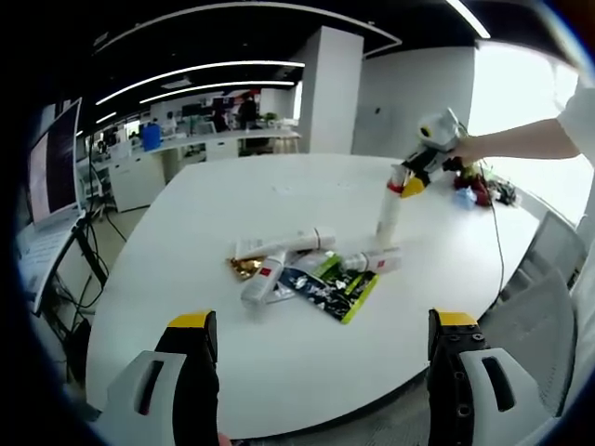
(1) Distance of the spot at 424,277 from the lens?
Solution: 32.2 cm
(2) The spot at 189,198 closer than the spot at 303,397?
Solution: no
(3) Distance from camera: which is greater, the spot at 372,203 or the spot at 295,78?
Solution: the spot at 295,78
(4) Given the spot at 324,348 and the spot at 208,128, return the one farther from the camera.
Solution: the spot at 208,128
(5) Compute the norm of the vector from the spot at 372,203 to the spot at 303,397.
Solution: 53.0 cm
